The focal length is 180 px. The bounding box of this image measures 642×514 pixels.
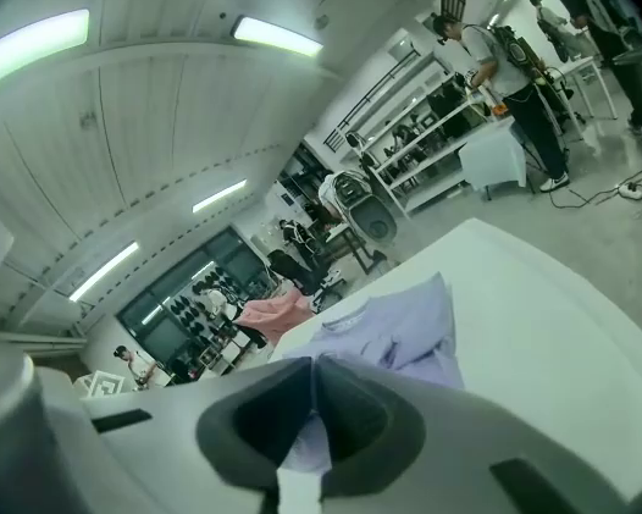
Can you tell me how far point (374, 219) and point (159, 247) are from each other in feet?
13.443

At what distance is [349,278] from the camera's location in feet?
9.413

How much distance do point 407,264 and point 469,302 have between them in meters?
0.256

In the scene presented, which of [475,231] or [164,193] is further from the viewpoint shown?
[164,193]

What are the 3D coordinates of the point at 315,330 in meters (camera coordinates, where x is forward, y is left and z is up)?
(0.583, 0.018, -0.244)

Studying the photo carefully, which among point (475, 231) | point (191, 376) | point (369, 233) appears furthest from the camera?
point (191, 376)

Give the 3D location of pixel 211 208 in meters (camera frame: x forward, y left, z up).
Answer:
(3.781, 2.489, 1.147)

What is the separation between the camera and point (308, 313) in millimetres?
2019

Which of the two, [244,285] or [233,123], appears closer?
[233,123]

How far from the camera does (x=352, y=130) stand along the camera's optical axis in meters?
2.755

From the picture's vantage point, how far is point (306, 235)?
414.9 cm

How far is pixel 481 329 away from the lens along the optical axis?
0.672ft

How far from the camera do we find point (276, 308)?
227.7 cm

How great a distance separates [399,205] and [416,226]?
0.576m

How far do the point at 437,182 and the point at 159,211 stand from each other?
466.3 cm

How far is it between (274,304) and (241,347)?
2018 millimetres

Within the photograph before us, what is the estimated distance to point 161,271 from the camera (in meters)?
3.292

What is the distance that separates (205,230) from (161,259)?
125.3cm

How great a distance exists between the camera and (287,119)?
3.013 metres

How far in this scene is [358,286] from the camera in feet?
8.083

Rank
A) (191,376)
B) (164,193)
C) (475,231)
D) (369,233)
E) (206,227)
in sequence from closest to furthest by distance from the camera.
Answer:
(475,231) → (369,233) → (164,193) → (191,376) → (206,227)

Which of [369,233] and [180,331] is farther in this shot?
[180,331]

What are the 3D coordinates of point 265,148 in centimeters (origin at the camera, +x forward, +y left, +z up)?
(340.1, 111.8, 224.0)
